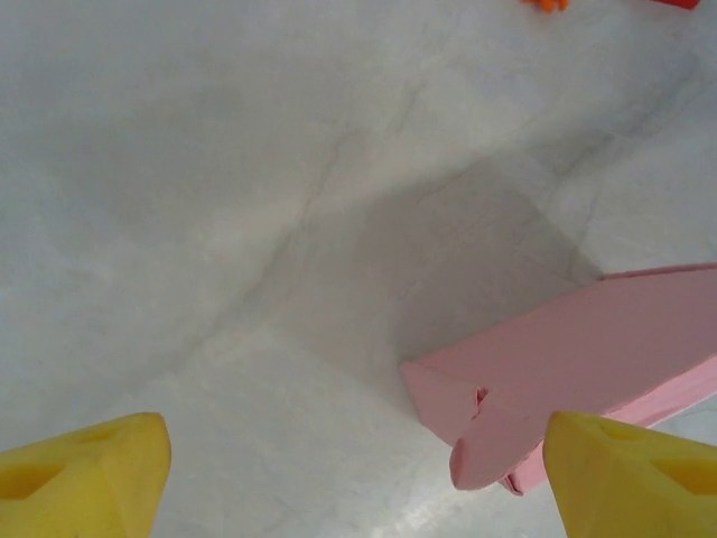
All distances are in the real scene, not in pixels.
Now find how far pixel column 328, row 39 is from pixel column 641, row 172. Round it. Pixel column 641, row 172 and pixel column 328, row 39 are 0.23 m apart.
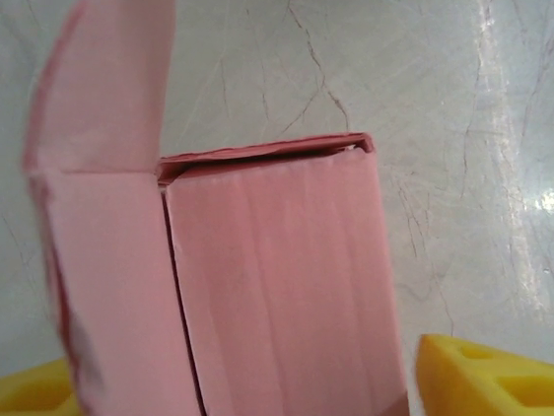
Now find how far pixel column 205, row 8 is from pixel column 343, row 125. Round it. Pixel column 343, row 125 and pixel column 205, row 8 are 0.08 m apart.
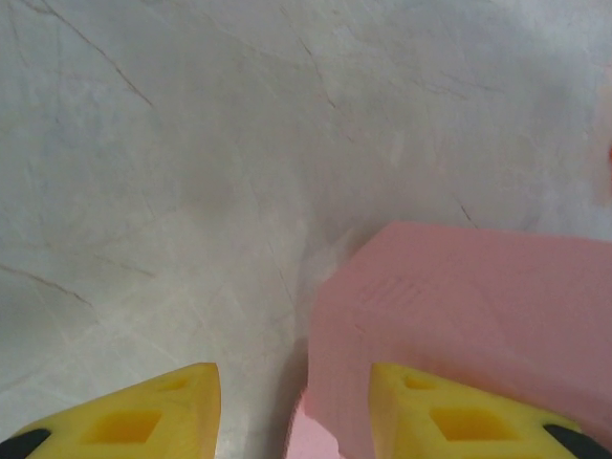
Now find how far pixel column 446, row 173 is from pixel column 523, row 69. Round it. Pixel column 523, row 69 and pixel column 446, row 173 are 0.08 m apart.
